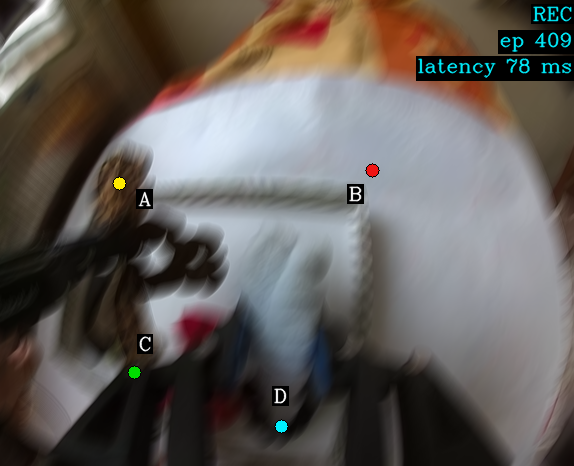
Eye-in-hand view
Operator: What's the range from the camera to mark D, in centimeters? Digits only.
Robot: 12.9
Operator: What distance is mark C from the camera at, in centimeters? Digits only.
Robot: 5.1
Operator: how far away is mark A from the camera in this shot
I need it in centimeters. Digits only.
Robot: 10.2
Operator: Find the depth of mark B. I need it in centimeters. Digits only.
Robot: 21.5
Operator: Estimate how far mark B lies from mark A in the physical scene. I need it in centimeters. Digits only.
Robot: 21.8
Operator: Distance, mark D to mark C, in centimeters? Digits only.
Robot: 14.0
